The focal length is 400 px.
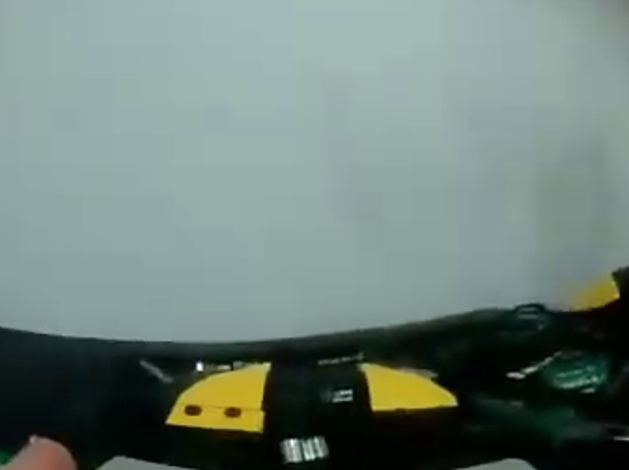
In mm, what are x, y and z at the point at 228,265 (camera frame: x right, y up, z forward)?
(-141, -52, 641)

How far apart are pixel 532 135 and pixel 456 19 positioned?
14.72 inches

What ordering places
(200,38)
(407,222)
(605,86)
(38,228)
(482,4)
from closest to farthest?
(38,228)
(200,38)
(407,222)
(482,4)
(605,86)

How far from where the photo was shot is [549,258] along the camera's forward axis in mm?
929

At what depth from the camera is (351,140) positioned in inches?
28.77

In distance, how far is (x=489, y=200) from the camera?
0.85 meters

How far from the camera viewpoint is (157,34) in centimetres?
60.4

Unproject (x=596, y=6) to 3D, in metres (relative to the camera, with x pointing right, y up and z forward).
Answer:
(1.268, 0.987, 1.209)

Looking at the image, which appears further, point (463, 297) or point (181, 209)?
point (463, 297)

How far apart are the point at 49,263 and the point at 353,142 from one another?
58.6 cm

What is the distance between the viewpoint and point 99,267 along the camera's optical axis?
1.848 ft

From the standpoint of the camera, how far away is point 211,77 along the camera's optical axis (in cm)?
64.0

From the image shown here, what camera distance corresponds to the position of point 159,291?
0.60m

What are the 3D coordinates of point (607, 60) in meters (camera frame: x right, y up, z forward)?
(1.204, 0.680, 1.169)

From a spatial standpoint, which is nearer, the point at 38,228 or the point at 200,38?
the point at 38,228

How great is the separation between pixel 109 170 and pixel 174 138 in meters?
0.12

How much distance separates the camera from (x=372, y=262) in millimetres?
735

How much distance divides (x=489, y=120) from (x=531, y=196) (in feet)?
0.75

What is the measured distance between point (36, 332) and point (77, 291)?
4.22 inches

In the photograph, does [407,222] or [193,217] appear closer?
[193,217]

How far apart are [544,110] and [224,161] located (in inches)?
35.43

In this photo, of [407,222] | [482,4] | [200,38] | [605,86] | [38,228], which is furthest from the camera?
[605,86]

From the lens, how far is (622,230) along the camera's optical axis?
1094 millimetres
